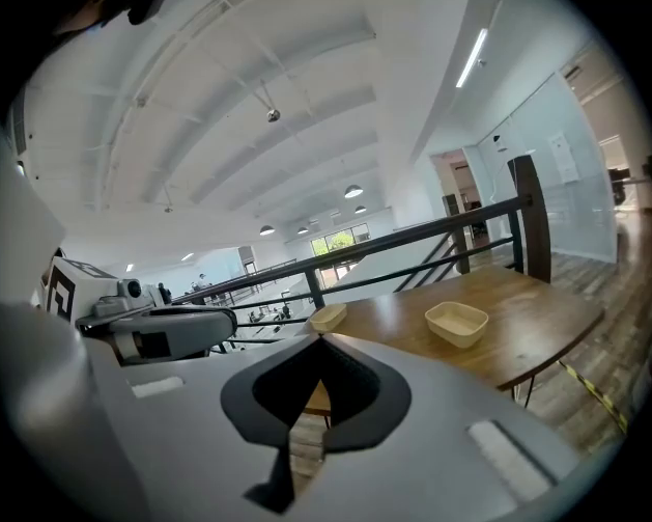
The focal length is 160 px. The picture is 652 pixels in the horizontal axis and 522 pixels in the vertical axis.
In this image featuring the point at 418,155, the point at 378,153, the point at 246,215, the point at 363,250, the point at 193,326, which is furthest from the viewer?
the point at 246,215

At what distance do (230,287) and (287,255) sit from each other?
468.0cm

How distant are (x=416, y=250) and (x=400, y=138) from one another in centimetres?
198.7

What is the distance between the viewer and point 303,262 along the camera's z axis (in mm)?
999

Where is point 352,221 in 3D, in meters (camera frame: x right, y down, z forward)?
(0.984, -1.439, 5.583)

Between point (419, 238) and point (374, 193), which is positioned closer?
point (419, 238)

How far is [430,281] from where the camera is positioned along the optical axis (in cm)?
201.6

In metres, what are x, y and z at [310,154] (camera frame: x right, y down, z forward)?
(-0.388, -2.692, 3.491)

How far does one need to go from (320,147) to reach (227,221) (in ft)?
12.491

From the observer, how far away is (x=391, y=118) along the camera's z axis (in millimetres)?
2047

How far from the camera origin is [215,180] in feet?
10.582

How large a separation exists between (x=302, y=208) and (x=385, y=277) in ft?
18.146

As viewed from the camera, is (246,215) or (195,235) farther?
(246,215)

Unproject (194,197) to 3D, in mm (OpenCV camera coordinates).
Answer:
(-3732, -1790, 3485)

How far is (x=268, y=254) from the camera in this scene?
5640mm

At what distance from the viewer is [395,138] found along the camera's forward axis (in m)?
2.367

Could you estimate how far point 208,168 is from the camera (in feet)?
9.085

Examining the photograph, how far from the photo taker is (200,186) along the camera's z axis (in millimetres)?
3176

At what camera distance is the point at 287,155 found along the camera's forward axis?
330.2 centimetres

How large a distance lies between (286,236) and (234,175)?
9.441ft

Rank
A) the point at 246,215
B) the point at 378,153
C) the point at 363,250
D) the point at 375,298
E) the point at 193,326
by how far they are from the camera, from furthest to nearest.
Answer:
the point at 246,215 → the point at 378,153 → the point at 363,250 → the point at 375,298 → the point at 193,326

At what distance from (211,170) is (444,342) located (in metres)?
4.542

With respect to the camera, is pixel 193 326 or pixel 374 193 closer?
pixel 193 326
